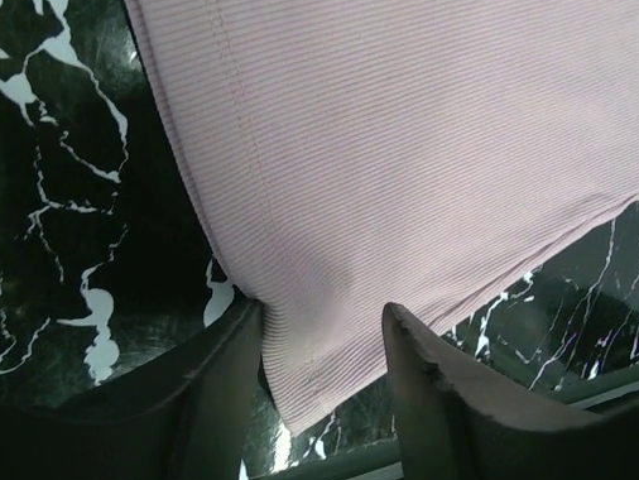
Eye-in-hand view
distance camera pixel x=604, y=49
Roughly 18.4 centimeters from the viewpoint.

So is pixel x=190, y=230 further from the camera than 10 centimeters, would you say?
yes

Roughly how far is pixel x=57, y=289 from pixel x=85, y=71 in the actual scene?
The distance is about 5.2 centimeters.

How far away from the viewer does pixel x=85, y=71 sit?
Estimated at 10.6 centimeters.

